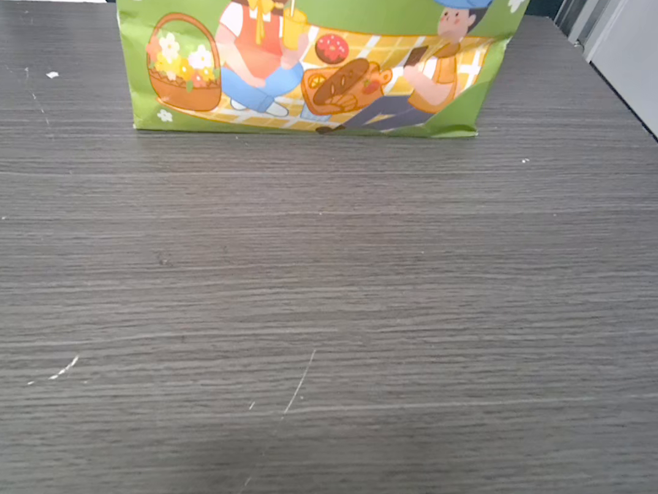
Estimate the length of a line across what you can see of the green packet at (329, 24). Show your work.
True size ≈ 20.0 cm
Edges: (119, 24), (518, 24)
Size in the image = 518 - 119 = 399 px
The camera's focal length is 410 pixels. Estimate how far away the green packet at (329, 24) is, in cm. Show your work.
Depth = focal length · true size / size in the image = 410 · 20.0 / 399 = 20.6 cm
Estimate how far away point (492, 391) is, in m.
0.164
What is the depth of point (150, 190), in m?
0.222
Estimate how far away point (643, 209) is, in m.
0.230
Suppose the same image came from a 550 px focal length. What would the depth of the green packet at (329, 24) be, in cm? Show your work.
Depth = focal length · true size / size in the image = 550 · 20.0 / 399 = 27.6 cm
